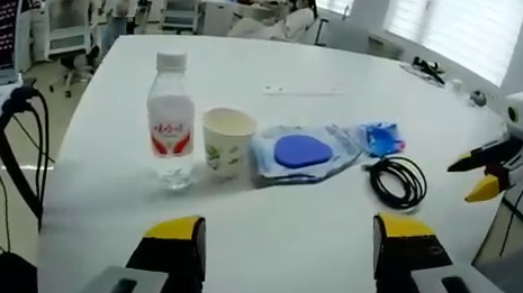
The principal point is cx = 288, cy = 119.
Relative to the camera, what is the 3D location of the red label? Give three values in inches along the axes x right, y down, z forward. (-4.8, 0.3, 8.8)
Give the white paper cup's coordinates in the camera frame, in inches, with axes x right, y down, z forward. (-2.9, 1.4, 11.1)
